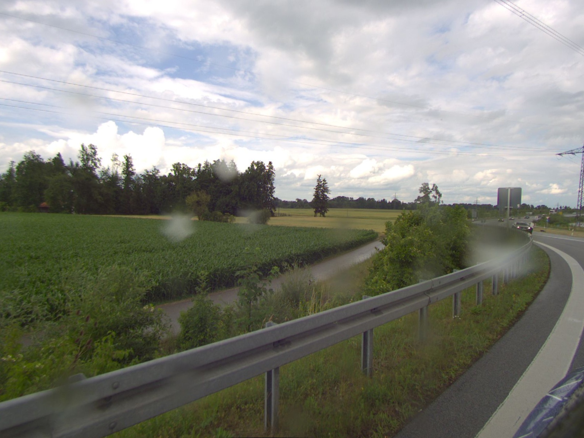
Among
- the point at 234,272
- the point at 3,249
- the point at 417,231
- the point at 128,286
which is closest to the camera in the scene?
the point at 417,231

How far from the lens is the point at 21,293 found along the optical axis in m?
17.7

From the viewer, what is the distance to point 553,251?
55.1 ft

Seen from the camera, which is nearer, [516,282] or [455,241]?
[516,282]

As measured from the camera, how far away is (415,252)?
34.7ft

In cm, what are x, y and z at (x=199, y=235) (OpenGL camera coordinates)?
(-1270, -226, -4908)

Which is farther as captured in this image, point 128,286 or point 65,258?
point 65,258

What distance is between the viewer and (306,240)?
45.3 metres

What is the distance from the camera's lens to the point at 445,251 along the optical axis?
13.0m

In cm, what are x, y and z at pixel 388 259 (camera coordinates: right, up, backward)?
(292, -118, -1132)

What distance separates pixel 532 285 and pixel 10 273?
26.4 meters

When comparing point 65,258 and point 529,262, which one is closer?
point 529,262

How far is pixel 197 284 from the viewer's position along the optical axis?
83.7ft

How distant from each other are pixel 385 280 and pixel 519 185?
26.9ft

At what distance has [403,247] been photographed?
10953mm

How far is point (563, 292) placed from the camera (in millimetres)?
7613

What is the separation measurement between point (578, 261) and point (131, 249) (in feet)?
106

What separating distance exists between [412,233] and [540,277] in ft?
12.8

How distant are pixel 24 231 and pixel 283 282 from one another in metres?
46.5

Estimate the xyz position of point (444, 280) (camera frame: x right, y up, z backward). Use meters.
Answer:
(4.86, -1.90, -12.03)

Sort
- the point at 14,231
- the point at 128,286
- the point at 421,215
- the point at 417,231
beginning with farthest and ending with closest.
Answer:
the point at 14,231, the point at 128,286, the point at 421,215, the point at 417,231

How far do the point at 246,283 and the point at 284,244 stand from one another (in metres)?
12.9

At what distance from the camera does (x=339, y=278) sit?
2692 cm
